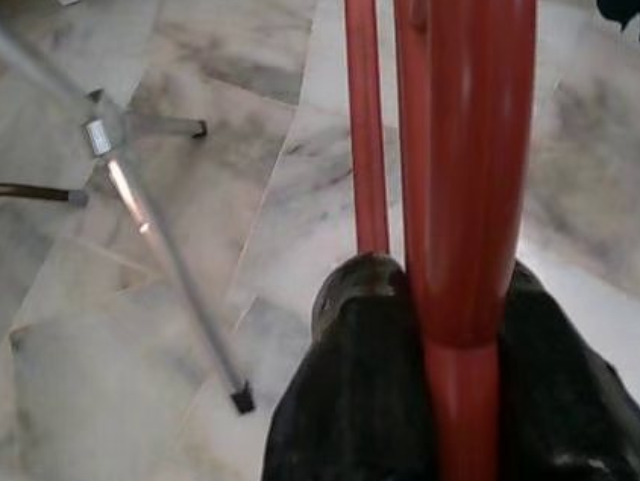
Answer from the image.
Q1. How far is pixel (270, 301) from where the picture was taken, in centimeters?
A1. 84.7

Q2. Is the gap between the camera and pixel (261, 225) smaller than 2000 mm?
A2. Yep

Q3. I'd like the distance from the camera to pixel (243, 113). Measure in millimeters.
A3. 1006

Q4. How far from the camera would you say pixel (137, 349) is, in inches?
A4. 33.8

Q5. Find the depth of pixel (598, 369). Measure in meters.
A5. 0.061

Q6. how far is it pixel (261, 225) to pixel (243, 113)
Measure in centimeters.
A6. 21.8

